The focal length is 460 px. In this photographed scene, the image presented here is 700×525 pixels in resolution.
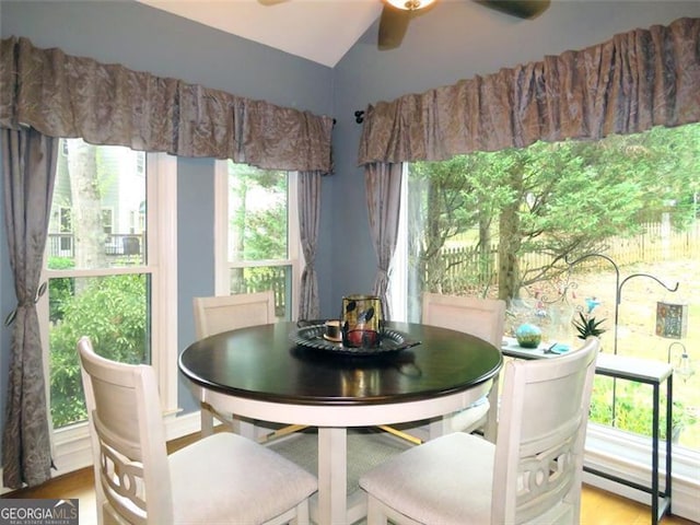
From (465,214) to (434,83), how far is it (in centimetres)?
89

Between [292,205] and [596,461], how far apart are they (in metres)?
2.61

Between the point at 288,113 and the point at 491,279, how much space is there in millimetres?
1855

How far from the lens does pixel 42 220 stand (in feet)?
7.61

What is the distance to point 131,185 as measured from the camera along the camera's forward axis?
2.78 meters

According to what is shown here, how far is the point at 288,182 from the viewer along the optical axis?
11.9ft

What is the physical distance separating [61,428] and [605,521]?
2827 millimetres

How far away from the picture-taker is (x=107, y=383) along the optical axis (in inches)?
47.4

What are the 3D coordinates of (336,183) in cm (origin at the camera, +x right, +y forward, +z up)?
(-11, 380, 66)

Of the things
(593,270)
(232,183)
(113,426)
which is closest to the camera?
(113,426)

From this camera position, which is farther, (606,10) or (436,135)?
(436,135)

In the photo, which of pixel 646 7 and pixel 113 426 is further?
pixel 646 7

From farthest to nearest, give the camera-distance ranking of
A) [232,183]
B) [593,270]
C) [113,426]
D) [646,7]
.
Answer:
[232,183], [593,270], [646,7], [113,426]

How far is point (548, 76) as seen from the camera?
7.86 ft

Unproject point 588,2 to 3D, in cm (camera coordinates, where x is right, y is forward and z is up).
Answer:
(123, 236, 133)

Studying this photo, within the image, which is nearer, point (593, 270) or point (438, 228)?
point (593, 270)

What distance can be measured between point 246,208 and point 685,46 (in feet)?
8.69

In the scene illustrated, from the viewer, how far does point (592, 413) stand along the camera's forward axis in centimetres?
262

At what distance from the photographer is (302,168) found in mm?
3438

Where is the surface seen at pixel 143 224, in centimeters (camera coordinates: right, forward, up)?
(-128, 285, 23)

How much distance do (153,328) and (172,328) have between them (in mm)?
111

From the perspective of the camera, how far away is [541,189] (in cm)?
274

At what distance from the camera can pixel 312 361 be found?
5.28ft
